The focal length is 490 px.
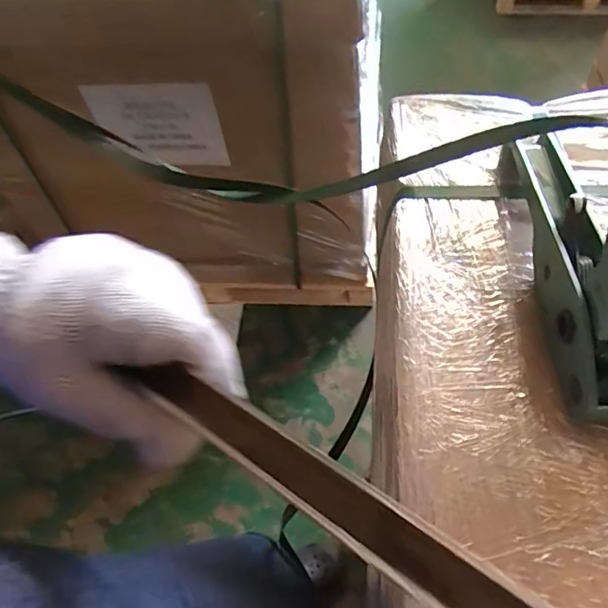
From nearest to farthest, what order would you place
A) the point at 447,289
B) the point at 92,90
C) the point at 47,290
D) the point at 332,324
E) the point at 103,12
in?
the point at 47,290, the point at 447,289, the point at 103,12, the point at 92,90, the point at 332,324

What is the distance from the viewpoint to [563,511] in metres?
0.273

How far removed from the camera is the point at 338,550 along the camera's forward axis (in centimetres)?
112.4

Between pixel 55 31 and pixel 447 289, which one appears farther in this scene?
pixel 55 31

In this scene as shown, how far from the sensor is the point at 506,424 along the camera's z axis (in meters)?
0.305

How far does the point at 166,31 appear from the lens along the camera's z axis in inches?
35.71

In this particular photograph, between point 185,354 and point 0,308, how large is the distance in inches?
3.20

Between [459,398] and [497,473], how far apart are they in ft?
0.170

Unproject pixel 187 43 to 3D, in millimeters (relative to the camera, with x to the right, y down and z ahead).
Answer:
(-210, -483, 927)

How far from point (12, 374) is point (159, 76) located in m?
0.932

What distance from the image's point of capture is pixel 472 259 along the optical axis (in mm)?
381

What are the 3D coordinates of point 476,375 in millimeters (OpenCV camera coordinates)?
(118, 49, 326)

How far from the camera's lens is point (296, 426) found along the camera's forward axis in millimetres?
1374

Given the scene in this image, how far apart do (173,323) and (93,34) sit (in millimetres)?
916

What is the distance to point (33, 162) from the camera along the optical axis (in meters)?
1.188

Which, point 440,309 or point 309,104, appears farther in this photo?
point 309,104

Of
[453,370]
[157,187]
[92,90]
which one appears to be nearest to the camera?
[453,370]

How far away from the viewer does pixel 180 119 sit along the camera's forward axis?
3.539ft

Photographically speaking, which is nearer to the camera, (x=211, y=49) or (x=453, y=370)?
(x=453, y=370)

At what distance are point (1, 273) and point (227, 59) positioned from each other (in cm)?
86.8

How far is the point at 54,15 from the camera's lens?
0.888 metres

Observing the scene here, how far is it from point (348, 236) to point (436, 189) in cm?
93.1

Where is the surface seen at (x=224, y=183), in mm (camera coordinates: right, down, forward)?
(-79, -124, 514)
